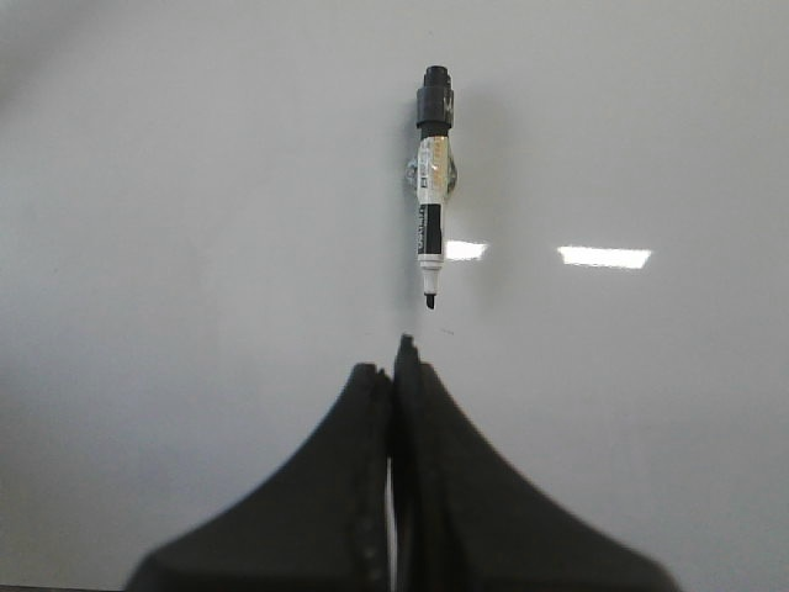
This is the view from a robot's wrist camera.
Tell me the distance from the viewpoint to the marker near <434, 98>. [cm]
34.4 cm or so.
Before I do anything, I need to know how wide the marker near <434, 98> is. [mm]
roughly 18 mm
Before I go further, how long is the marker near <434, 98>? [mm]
About 139 mm.
